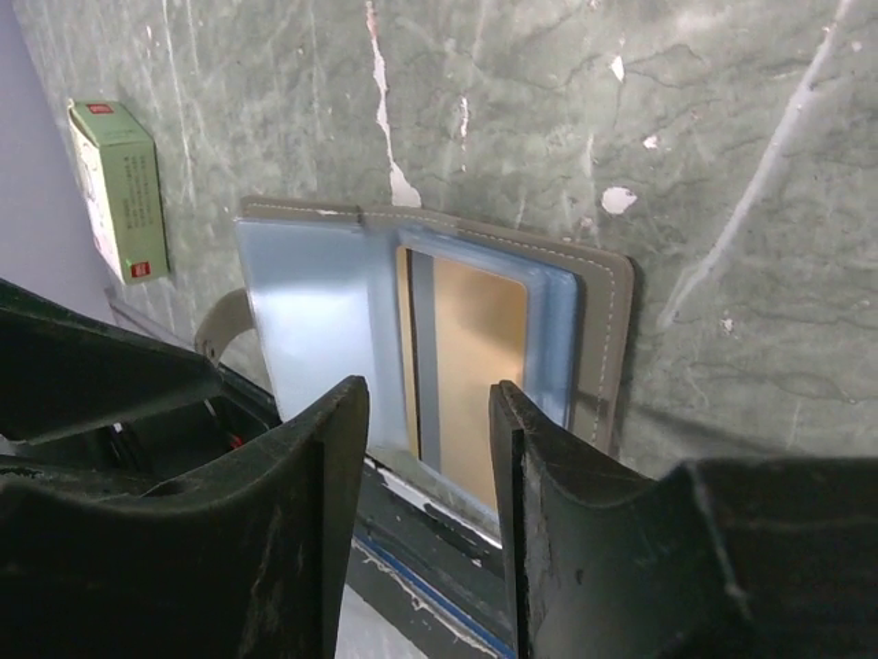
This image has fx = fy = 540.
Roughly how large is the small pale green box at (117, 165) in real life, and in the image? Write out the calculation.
Physical span ≈ 12.3 cm
Opposite edges: (105, 101), (140, 282)
Span in the image = √((140 − 105)² + (282 − 101)²) = 184 px
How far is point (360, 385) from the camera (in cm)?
14.3
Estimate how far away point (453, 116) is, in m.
0.156
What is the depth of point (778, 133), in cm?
10.0
